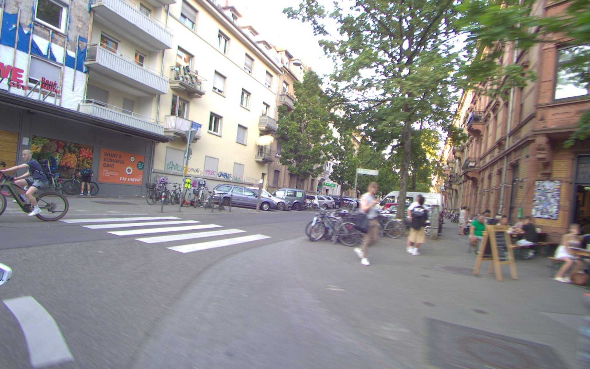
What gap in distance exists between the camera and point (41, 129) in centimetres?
1353

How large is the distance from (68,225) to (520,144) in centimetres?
1664

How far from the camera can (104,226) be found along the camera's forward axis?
7987 millimetres

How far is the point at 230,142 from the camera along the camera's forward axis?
26.9 metres

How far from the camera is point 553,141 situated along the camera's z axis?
11.5 meters

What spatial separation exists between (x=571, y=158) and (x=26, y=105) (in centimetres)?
2046

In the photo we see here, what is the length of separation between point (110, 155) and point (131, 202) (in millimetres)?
3777

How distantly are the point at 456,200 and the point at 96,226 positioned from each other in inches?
1494

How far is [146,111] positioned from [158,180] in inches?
167

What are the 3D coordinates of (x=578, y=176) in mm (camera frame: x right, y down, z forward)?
(10483, -560, 11251)

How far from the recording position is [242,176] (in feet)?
95.7

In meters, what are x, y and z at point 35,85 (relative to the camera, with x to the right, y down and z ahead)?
(-11.62, -4.61, 13.51)

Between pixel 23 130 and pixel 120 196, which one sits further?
pixel 120 196

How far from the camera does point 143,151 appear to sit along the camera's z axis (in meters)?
18.6

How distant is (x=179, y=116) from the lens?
78.6ft

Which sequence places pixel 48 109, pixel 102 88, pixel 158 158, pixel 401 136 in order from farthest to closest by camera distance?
pixel 158 158
pixel 102 88
pixel 401 136
pixel 48 109

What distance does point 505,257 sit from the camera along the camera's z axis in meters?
6.56

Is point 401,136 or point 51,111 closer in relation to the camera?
point 51,111

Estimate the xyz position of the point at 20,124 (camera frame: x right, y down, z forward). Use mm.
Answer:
(-11771, -2781, 12950)

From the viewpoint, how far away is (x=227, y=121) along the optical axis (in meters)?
26.2

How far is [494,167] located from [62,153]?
2383 centimetres

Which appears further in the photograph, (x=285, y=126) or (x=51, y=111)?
(x=285, y=126)

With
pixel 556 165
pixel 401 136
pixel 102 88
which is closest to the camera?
pixel 556 165
